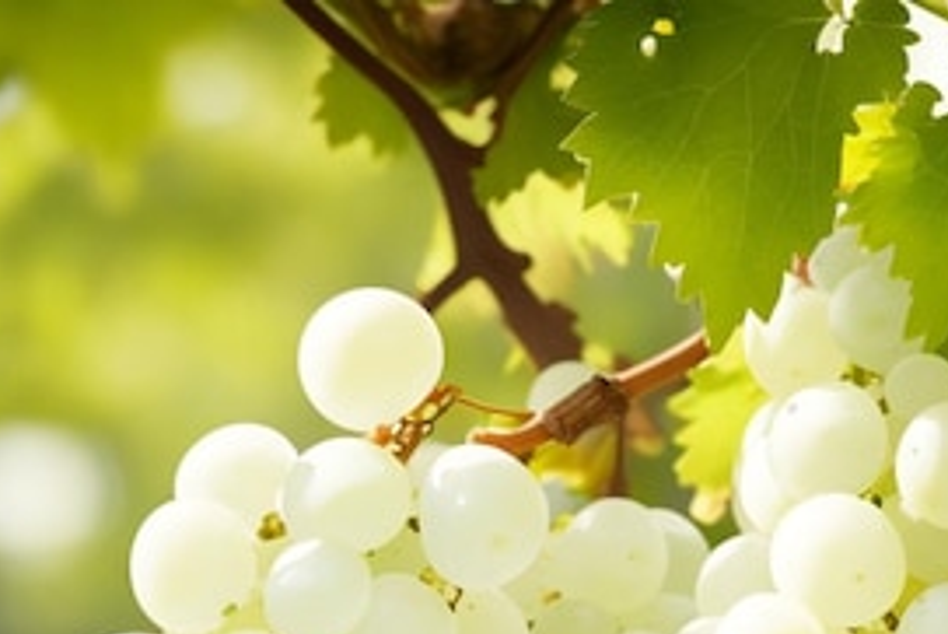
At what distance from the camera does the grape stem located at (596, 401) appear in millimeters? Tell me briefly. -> Roughly 405 mm from the viewpoint.
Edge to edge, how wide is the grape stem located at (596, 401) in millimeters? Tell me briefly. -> Close to 5 mm.
